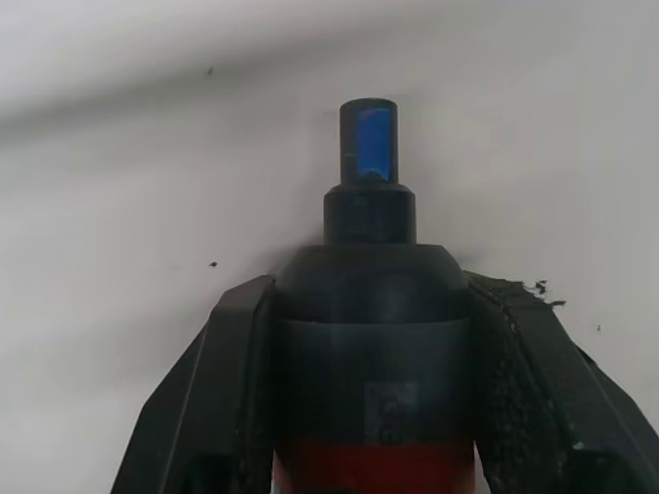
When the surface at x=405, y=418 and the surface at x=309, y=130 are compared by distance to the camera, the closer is the surface at x=405, y=418.
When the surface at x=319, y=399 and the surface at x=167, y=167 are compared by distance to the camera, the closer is the surface at x=319, y=399.
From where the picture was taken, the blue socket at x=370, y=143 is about 3.7 inches away.
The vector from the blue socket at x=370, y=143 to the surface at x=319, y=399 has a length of 1.8 inches.
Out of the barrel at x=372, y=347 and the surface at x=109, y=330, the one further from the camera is the surface at x=109, y=330.
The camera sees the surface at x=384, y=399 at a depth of 3.0 inches.
